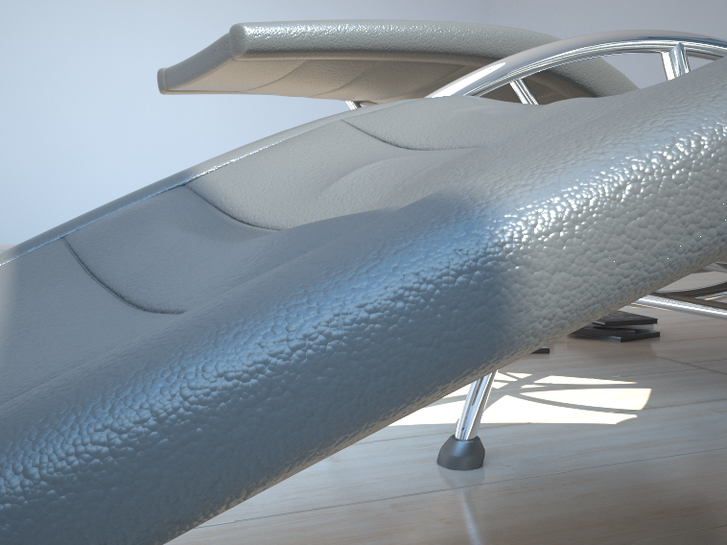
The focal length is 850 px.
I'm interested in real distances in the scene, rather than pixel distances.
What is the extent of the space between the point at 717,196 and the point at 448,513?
947mm

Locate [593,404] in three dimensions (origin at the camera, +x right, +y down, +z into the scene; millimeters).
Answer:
(472, 271, 1790)

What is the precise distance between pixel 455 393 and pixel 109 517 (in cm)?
165

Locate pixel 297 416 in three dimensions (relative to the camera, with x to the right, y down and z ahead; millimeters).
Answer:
(-20, 44, 261)

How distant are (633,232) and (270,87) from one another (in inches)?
53.5

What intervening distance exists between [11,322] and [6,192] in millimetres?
5453

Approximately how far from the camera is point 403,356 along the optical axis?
270 mm

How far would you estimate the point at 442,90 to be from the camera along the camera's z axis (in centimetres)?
107

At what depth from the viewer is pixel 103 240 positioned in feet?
2.27

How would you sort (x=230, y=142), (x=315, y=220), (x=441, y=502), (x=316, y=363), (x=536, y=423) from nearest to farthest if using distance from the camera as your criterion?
1. (x=316, y=363)
2. (x=315, y=220)
3. (x=441, y=502)
4. (x=536, y=423)
5. (x=230, y=142)

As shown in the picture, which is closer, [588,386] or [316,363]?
[316,363]

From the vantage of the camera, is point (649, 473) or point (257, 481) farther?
point (649, 473)

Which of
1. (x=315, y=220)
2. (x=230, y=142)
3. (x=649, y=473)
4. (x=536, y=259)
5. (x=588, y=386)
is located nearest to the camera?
(x=536, y=259)

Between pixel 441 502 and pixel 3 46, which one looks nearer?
pixel 441 502

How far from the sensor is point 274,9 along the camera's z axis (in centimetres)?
617

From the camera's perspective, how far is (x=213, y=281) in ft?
1.21

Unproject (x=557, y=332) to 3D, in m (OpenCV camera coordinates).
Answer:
(0.07, 0.02, 0.30)

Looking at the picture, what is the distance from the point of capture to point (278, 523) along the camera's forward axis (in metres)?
1.14

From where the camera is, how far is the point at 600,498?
1.26 meters

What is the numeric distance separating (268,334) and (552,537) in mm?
948

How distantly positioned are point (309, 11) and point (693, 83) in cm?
625

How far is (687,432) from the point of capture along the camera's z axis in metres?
1.60

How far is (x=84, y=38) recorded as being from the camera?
562 centimetres
